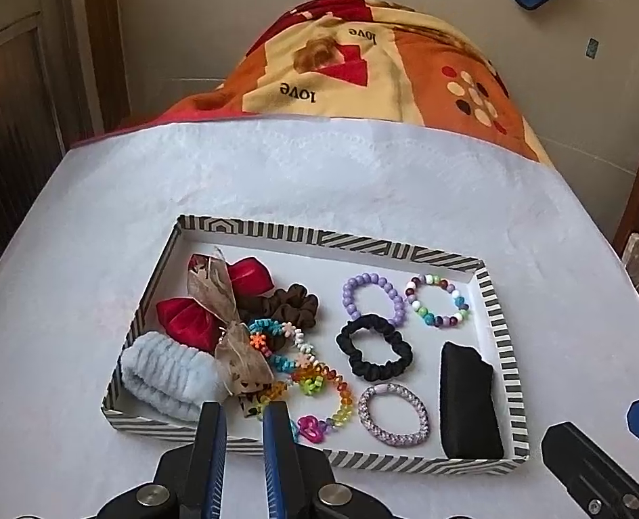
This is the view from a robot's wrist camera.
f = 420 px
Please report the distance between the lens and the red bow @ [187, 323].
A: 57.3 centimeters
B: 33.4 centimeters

B: 33.4 centimeters

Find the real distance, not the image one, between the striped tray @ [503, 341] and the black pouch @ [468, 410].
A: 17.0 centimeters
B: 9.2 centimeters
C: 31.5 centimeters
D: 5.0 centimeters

B: 9.2 centimeters

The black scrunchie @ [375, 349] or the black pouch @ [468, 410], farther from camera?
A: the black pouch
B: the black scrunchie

B: the black scrunchie

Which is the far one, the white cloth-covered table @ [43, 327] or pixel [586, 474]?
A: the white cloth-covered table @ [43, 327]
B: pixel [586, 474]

A: the white cloth-covered table @ [43, 327]

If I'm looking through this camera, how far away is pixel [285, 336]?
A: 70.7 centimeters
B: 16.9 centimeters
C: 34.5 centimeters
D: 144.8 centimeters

C: 34.5 centimeters

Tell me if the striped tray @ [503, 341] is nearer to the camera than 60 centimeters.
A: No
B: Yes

B: Yes

